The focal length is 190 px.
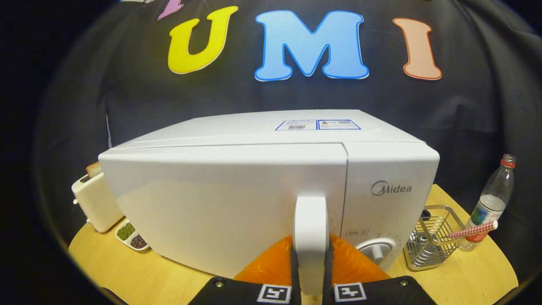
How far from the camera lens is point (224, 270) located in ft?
0.642

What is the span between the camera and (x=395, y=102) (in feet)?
1.495

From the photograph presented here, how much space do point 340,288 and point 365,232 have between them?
0.078 m

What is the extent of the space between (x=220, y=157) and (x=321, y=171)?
6.9cm

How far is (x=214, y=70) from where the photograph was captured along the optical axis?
0.567 meters

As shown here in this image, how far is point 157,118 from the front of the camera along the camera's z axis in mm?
650

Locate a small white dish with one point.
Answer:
[132,236]

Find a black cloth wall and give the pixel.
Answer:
[484, 97]

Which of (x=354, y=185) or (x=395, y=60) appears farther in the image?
(x=395, y=60)

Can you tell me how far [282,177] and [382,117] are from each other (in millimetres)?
501

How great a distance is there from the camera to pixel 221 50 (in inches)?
21.40

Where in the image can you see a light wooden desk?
(129, 274)

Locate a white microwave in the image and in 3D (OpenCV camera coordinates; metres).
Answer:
(226, 200), at (-0.035, 0.041, 0.138)

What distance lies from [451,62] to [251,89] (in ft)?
2.293

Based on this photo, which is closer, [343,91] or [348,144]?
[348,144]

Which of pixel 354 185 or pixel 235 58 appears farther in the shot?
pixel 235 58

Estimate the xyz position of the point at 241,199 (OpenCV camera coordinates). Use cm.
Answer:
(-2.3, 3.9, 13.4)

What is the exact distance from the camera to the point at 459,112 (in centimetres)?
35.6

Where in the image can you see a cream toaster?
(94, 200)

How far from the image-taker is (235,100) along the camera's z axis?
58.2 centimetres

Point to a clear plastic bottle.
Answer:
(493, 200)

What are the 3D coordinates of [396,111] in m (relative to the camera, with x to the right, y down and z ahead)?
(0.369, -0.151, 0.459)

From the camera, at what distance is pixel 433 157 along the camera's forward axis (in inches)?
3.57
